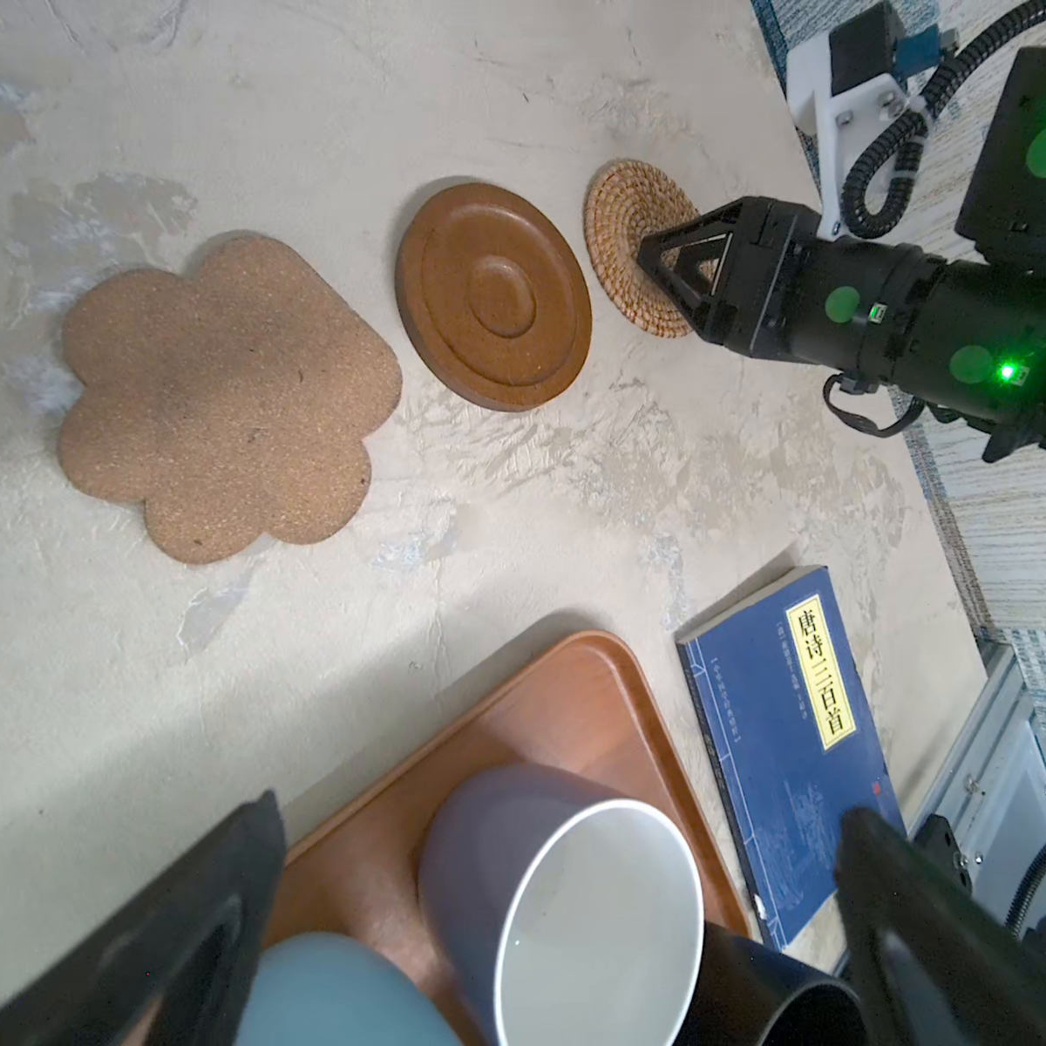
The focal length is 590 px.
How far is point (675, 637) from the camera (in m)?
0.347
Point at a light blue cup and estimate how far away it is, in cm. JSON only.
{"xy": [330, 996], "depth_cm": 16.9}
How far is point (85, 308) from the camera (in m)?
0.210
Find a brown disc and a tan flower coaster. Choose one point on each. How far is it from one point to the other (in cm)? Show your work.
Brown disc: at (493, 292), depth ≈ 30.4 cm
Tan flower coaster: at (243, 383), depth ≈ 23.4 cm
Difference across the image ≈ 10.9 cm
Depth difference = 30.4 − 23.4 = 7.0 cm
Total distance = √(difference across the image² + depth difference²) = √(10.9² + 7.0²) = 13.0 cm
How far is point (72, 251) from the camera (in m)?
0.215
